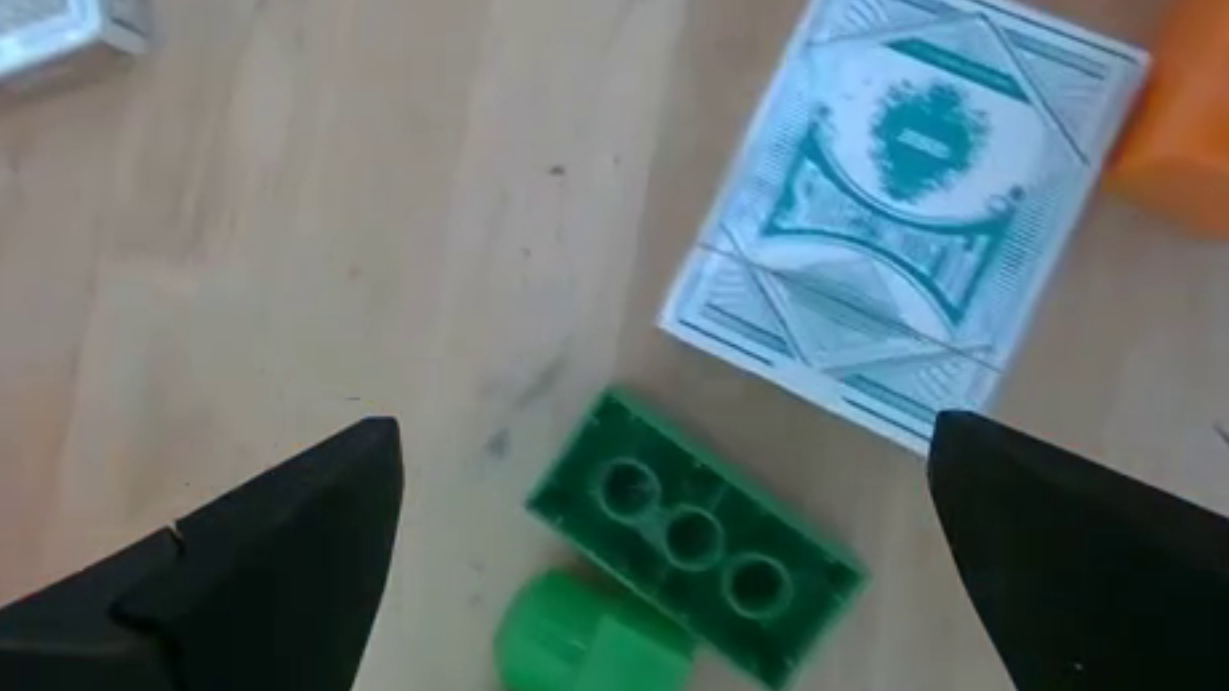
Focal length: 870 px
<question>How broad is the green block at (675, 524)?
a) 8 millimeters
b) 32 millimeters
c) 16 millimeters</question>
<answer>b</answer>
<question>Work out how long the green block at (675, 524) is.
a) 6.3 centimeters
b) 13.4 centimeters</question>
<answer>a</answer>
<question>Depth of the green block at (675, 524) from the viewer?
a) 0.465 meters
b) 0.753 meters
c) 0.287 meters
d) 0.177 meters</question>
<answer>d</answer>
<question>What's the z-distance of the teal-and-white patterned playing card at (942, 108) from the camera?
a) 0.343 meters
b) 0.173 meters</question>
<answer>b</answer>
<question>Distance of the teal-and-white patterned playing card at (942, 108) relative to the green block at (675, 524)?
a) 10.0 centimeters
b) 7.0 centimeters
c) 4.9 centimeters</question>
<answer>a</answer>
